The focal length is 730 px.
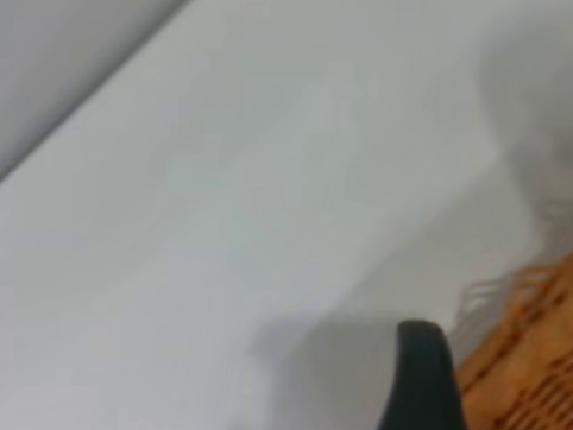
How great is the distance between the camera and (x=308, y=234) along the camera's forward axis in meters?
0.43

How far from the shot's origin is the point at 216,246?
43.4cm

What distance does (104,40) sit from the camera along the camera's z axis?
460 millimetres

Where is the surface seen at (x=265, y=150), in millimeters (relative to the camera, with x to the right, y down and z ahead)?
(-13, -40, 443)

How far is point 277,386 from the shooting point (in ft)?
1.36

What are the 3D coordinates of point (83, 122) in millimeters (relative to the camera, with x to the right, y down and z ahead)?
(-124, -57, 456)

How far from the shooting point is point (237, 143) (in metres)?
0.45

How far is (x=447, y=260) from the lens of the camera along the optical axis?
417 mm

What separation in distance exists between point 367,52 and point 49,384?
10.67 inches

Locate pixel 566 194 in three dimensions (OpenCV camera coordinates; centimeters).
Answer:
(16.2, -1.2, 41.5)

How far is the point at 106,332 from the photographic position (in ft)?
1.41

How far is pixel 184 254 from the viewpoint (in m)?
0.43

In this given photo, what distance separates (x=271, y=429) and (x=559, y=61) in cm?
27.6

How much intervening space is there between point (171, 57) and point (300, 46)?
0.264 ft

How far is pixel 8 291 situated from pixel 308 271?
0.17 meters

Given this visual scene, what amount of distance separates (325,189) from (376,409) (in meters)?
0.13

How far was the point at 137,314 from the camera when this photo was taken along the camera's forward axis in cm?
43.0

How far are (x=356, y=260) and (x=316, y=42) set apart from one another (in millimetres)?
140
